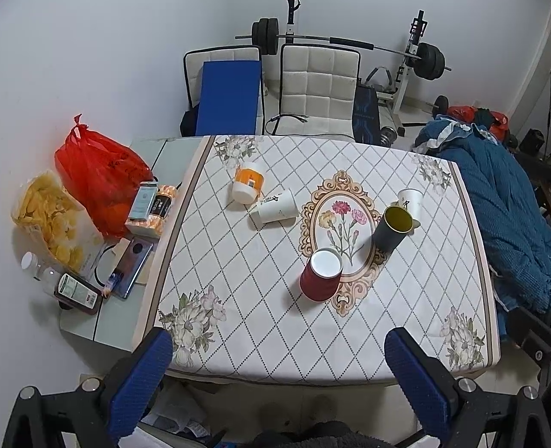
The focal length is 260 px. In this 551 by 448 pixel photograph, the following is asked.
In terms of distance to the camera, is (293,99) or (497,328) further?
(293,99)

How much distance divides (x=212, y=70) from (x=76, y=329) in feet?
4.147

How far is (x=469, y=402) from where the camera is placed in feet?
0.167

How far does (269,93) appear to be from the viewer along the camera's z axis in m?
2.187

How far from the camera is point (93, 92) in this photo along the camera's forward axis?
1.968 feet

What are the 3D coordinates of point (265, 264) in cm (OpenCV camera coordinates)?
(-2.4, 9.3, 60.1)

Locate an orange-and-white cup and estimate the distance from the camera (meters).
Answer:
(248, 183), 0.649 meters

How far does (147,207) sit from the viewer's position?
61.6 cm

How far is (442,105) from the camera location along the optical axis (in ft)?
6.822

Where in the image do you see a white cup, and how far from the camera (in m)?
(410, 204), 0.622 m

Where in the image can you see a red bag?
(98,171)

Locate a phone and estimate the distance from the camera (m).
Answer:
[132,268], 0.591 m

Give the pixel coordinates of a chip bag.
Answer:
(51, 219)

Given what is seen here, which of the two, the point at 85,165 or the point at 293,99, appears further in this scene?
the point at 293,99

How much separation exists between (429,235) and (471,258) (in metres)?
0.157

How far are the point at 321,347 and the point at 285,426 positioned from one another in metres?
0.762

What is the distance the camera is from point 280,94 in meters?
1.341

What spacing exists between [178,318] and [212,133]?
3.173 ft

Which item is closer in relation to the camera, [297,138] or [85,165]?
[85,165]

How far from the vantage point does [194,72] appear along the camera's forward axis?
3.990 feet

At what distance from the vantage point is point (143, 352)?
0.083 m

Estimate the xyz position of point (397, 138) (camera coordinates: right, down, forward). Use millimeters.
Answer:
(1029, -747, 1993)

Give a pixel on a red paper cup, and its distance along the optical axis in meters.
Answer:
(320, 276), 0.470 meters
